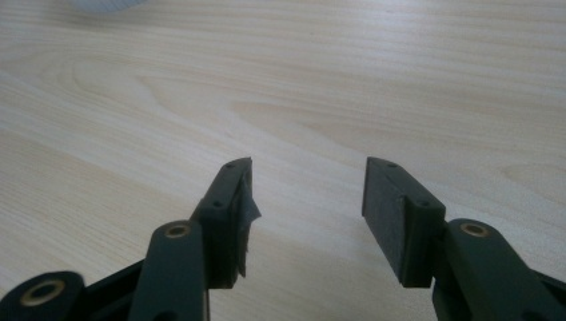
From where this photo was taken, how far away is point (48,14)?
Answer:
About 27.8 centimeters.
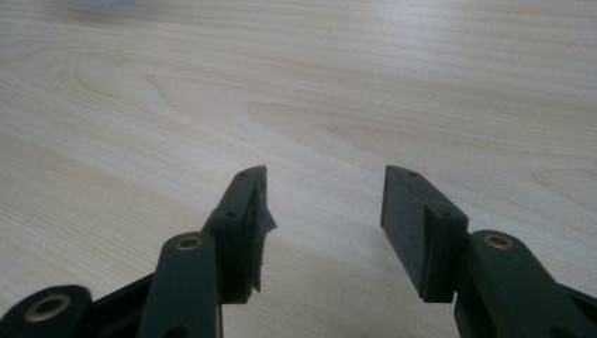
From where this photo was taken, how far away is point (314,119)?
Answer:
About 16.9 centimeters.
